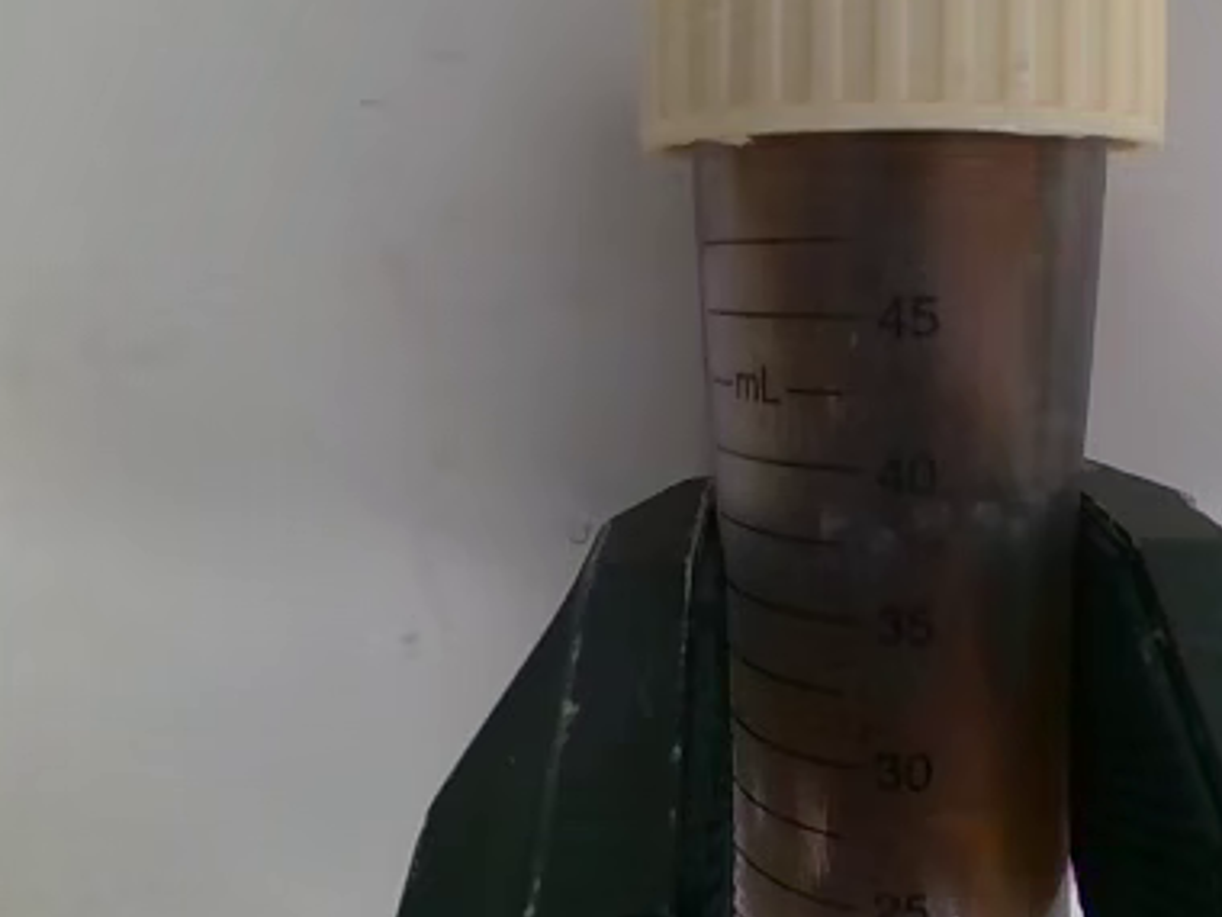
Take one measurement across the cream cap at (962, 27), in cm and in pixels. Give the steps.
Actual size ≈ 3.1 cm
Edge pixels: (646, 32), (1164, 25)
Size in pixels = √((1164 − 646)² + (32 − 25)²) = 518 px
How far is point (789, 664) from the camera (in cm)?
8.1
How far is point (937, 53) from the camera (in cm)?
7.0
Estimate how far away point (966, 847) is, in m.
0.081
